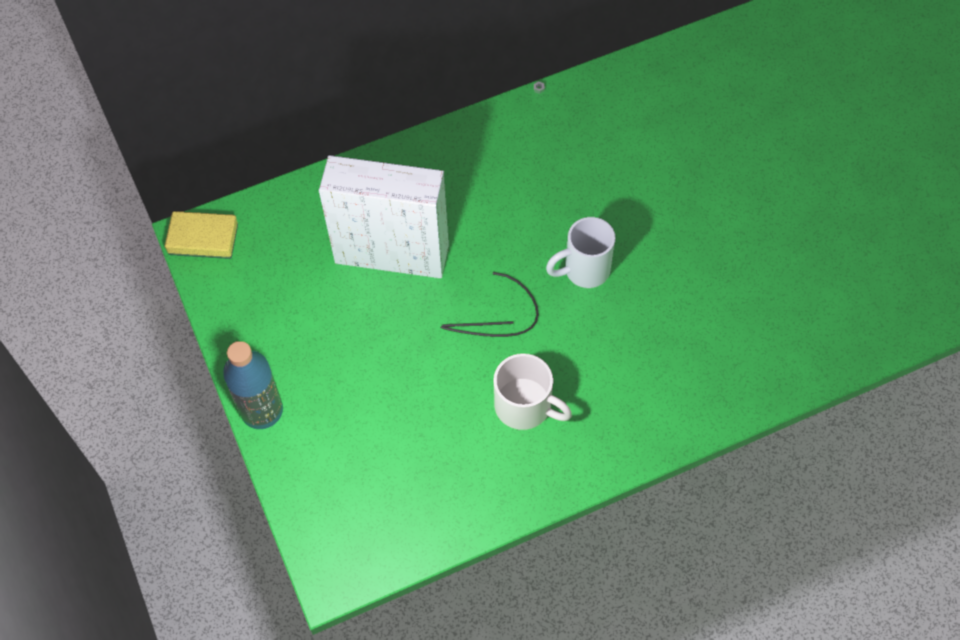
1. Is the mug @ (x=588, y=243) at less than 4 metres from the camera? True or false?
true
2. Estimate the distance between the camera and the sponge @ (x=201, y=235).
about 2.02 metres
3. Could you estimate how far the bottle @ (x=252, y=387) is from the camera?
about 1.78 metres
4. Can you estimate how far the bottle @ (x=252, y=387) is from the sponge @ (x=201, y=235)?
about 0.34 metres
